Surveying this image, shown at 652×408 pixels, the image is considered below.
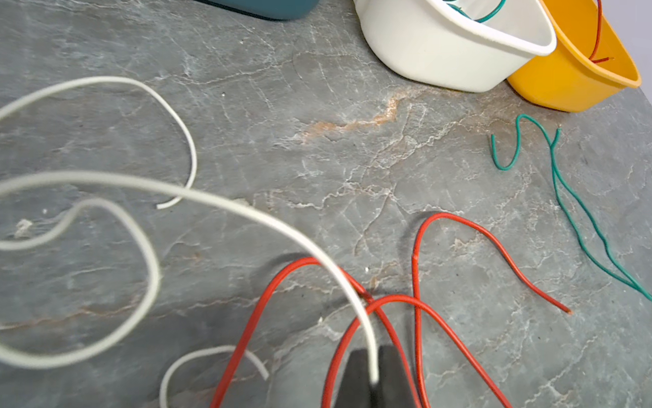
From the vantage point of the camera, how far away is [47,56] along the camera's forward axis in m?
0.155

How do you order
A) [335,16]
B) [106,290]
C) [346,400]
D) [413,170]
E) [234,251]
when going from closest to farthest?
[346,400]
[106,290]
[234,251]
[413,170]
[335,16]

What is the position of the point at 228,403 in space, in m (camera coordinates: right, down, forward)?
(-0.034, 0.066, 0.134)

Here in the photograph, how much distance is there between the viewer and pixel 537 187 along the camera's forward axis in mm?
270

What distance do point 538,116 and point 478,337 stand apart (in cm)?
24.2

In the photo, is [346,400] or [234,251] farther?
[234,251]

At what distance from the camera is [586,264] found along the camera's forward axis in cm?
25.7

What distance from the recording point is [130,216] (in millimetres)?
144

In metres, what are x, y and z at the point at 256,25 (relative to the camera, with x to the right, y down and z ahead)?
(-0.042, -0.103, 0.210)

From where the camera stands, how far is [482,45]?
8.26 inches

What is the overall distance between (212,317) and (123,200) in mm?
55

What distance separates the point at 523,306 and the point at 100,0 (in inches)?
11.17

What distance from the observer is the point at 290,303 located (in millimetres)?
155

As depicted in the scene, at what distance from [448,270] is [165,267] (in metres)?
0.145

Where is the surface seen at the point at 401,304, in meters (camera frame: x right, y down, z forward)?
(0.040, 0.048, 0.177)

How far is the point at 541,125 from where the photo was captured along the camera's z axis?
12.22 inches

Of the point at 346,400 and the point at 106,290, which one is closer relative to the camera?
the point at 346,400

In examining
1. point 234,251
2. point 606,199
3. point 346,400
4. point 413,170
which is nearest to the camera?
point 346,400

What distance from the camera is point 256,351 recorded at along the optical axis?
0.144 m

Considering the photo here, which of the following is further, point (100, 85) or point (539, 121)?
point (539, 121)

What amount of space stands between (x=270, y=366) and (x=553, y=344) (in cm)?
18.0

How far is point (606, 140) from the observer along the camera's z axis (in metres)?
0.373

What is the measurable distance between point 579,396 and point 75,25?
32.8cm
